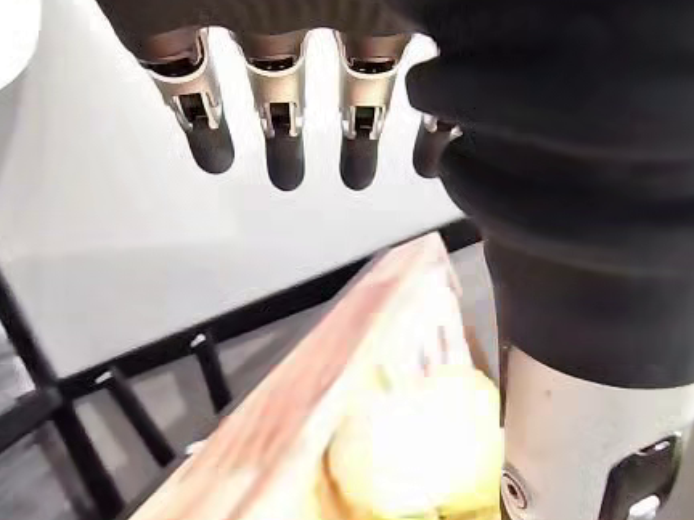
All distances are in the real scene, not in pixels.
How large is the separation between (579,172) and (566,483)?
0.226ft

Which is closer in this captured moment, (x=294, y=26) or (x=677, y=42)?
(x=677, y=42)

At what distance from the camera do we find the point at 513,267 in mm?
82

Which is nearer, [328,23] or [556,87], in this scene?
[556,87]

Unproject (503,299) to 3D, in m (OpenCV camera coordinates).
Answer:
(0.029, 0.007, 0.090)

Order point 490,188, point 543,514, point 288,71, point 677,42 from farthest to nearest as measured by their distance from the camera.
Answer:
point 288,71 → point 543,514 → point 490,188 → point 677,42

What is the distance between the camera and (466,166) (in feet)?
0.256

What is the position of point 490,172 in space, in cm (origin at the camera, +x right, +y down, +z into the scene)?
(2.1, -1.3, 7.4)

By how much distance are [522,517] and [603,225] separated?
0.079 m

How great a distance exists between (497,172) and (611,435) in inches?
2.16

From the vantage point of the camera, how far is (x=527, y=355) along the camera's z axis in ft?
0.302

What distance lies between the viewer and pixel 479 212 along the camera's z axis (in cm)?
7.7

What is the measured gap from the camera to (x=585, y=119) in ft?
0.188

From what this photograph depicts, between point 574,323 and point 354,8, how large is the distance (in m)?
0.061

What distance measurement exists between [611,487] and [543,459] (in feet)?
0.042

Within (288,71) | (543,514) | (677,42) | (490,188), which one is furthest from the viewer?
(288,71)

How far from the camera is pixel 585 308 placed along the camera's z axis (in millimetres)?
78

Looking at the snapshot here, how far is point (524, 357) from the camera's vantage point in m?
0.093

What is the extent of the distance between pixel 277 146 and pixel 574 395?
133 millimetres

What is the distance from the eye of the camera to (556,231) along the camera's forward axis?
2.67 inches

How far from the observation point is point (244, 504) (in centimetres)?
17.2

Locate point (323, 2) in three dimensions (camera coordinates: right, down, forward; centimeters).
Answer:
(-0.4, -3.9, 7.7)

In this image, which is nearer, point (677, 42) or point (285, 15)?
point (677, 42)
